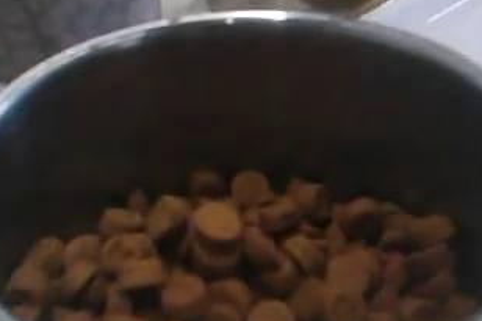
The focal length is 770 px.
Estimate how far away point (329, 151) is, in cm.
15.4
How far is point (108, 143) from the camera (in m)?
0.149
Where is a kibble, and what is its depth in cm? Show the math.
Location: (230, 279)
Opposite edges: (21, 262), (460, 290)
Size in pixels = √((460 - 21)² + (290 - 262)²) = 440 px
Physical size ≈ 7.7 cm
Depth = focal length · physical size / size in pixels = 770 · 7.7 / 440 = 13.5 cm
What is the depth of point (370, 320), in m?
0.125
